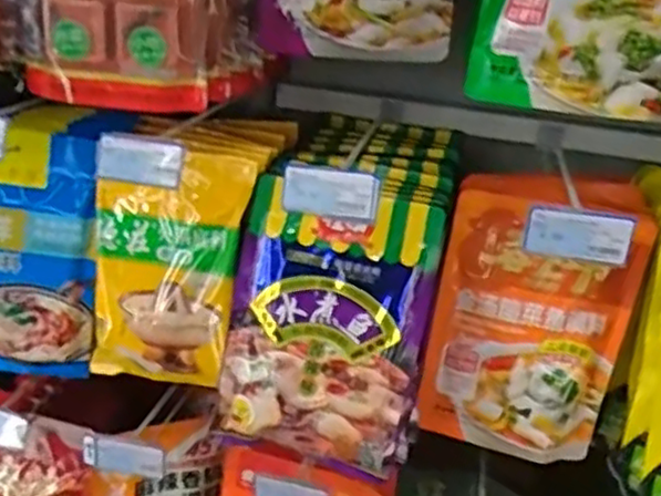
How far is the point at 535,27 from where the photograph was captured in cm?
61.7

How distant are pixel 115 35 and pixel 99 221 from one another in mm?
202

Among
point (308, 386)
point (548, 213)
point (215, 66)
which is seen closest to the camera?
point (548, 213)

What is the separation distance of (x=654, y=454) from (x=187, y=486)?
1.846 feet

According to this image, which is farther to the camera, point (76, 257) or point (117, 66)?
point (76, 257)

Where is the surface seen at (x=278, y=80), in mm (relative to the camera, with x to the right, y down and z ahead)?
(-71, -227, 1027)

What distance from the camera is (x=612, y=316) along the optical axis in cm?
76.7

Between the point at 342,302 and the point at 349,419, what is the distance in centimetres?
10.9

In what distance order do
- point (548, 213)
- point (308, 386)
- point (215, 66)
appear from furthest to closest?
point (215, 66) > point (308, 386) > point (548, 213)

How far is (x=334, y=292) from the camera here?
0.724 m

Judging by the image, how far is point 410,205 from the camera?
72.9 centimetres

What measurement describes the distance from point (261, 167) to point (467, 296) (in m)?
0.246

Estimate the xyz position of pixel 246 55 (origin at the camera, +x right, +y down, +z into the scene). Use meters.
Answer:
(-0.095, -0.216, 0.852)

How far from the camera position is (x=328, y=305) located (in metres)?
0.726

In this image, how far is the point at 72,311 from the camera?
0.847 m

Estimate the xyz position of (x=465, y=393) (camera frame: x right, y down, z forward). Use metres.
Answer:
(0.140, 0.151, 0.796)

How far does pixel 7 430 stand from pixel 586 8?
0.794m

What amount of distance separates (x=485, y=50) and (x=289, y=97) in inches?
16.38

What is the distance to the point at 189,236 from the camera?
30.57 inches

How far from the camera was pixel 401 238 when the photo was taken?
0.727 metres

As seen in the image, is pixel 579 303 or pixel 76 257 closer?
pixel 579 303

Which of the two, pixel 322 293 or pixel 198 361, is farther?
pixel 198 361

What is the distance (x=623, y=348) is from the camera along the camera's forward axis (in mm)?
801
